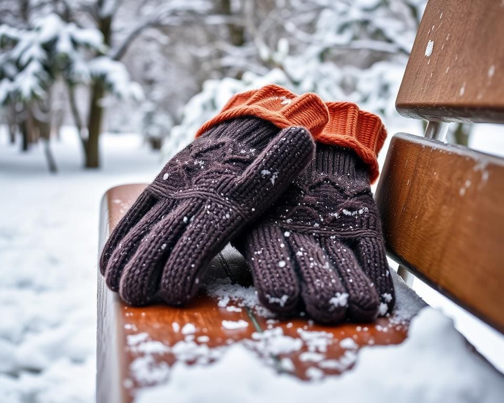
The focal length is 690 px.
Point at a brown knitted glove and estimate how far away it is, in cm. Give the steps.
Pixel: (208, 198)
Edges: (112, 289), (314, 94)
Span in the image = √((314 - 112)² + (289 - 94)²) = 281 px
True span ≈ 24.2 cm
Distance from the camera = focal length · true span / span in the image = 690 · 24.2 / 281 = 59.4 cm
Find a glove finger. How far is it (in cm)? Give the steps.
Pixel: (155, 254)
Edges: (125, 300), (189, 199)
Span in the image = √((189 - 125)² + (300 - 199)²) = 120 px
True span ≈ 9.8 cm
Distance from the camera = focal length · true span / span in the image = 690 · 9.8 / 120 = 56.4 cm
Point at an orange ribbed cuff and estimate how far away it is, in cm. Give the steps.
Pixel: (275, 109)
Edges: (205, 123), (327, 110)
Span in the image = √((327 - 205)² + (123 - 110)²) = 123 px
True span ≈ 12.3 cm
Distance from the camera = focal length · true span / span in the image = 690 · 12.3 / 123 = 69.0 cm
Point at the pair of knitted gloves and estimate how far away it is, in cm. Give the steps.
Pixel: (265, 211)
Edges: (106, 244), (368, 190)
Span in the image = √((368 - 106)² + (244 - 190)²) = 268 px
True span ≈ 23.3 cm
Distance from the camera = focal length · true span / span in the image = 690 · 23.3 / 268 = 60.0 cm
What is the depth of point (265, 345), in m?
0.499
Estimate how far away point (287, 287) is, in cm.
53.7
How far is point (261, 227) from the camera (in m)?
0.609
